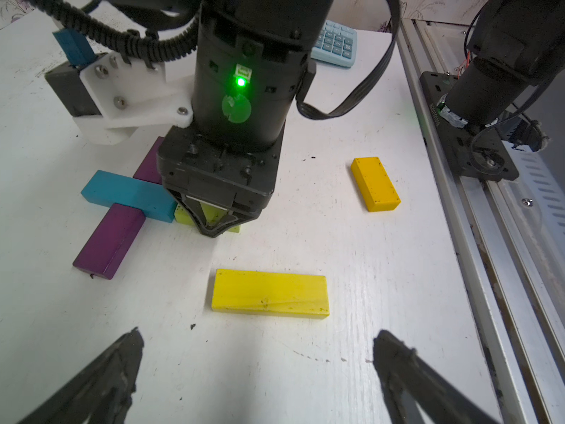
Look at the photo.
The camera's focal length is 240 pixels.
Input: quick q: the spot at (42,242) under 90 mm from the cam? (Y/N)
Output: N.
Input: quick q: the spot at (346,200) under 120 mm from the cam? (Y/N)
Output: N.
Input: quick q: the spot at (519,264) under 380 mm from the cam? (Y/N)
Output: Y.
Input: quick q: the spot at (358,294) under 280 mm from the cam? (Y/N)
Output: Y.
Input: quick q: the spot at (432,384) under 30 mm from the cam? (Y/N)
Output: N.
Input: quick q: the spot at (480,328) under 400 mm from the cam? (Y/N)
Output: Y.
